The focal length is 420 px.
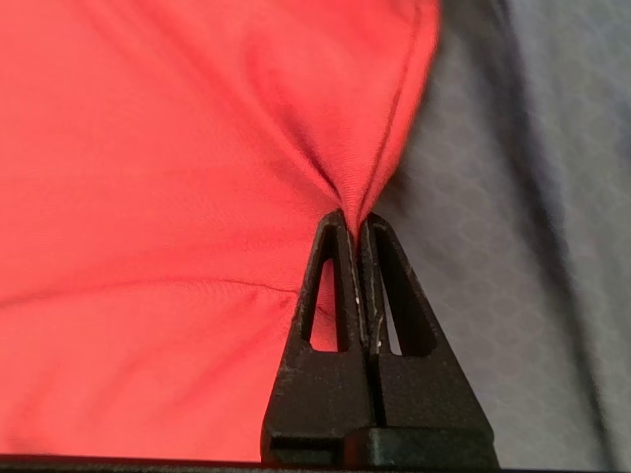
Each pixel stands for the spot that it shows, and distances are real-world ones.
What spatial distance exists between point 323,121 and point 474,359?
8.3 centimetres

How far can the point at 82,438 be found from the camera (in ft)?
0.475

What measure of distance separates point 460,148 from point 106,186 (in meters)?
0.107

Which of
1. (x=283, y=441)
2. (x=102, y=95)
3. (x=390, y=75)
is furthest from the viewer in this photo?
(x=102, y=95)

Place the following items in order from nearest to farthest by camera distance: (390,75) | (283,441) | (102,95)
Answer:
(283,441) → (390,75) → (102,95)

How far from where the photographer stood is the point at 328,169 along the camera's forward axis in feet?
0.375

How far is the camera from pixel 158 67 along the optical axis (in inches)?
4.79

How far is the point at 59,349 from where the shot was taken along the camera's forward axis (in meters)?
0.141

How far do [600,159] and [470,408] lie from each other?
77 millimetres

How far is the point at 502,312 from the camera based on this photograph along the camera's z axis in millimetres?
122

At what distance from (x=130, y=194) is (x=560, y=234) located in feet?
0.409

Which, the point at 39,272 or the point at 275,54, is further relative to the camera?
the point at 39,272

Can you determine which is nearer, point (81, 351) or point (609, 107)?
point (609, 107)

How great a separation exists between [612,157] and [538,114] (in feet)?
0.072

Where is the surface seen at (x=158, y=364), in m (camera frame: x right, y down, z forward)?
(-0.051, 0.041, 0.136)

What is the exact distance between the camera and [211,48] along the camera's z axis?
115mm

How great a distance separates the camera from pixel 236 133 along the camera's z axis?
4.75 inches

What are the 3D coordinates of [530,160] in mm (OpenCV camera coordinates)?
(59, -21, 114)

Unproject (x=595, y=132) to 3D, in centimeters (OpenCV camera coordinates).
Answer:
(7.1, -2.7, 10.7)

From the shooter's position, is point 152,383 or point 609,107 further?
point 152,383

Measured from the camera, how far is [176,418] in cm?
13.7

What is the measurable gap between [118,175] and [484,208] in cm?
10.9

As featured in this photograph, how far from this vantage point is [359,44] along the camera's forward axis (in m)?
0.108
